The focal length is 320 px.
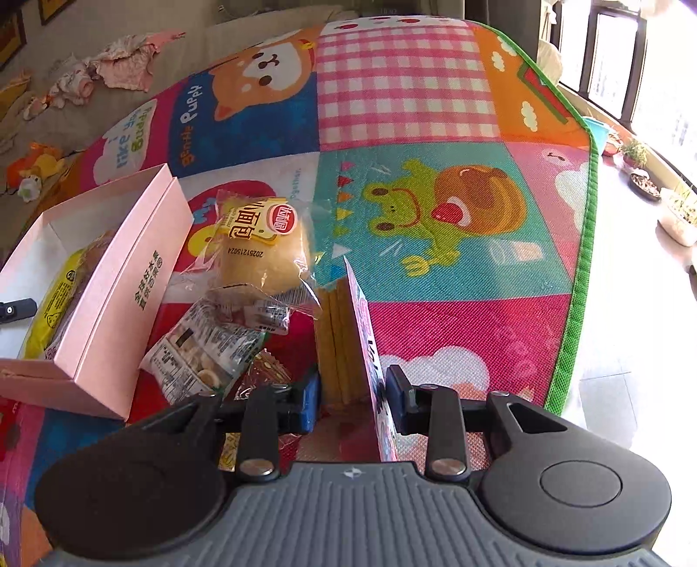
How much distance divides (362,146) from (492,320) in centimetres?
22.5

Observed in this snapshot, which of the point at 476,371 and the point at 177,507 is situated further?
the point at 476,371

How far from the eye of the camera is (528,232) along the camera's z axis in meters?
0.227

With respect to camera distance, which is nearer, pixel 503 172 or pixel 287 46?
pixel 503 172

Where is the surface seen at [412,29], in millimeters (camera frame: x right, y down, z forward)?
(76, -336, 306)

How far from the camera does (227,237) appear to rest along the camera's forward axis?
0.557 feet

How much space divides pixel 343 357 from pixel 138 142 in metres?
0.431

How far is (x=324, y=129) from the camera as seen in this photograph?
0.318 meters

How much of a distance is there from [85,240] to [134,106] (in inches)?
39.87

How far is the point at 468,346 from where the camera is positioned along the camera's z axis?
0.585 ft

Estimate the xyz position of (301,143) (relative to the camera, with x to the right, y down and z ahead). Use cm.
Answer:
(-5.5, -16.3, 32.3)

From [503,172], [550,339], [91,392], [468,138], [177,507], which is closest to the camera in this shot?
[177,507]

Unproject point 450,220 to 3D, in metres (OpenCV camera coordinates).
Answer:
(0.077, -0.058, 0.246)

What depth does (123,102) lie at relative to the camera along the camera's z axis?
0.826 meters

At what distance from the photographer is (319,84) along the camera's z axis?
313 mm

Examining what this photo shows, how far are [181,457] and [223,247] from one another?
13.5cm

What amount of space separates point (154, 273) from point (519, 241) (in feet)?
0.905

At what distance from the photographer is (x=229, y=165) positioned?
0.334 m

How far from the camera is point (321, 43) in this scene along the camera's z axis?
0.319 meters

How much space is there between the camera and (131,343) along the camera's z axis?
0.172 metres

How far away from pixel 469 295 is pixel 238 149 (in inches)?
11.62

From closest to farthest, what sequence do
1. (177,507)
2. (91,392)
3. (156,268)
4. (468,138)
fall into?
(177,507) < (91,392) < (156,268) < (468,138)

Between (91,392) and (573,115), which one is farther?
(573,115)
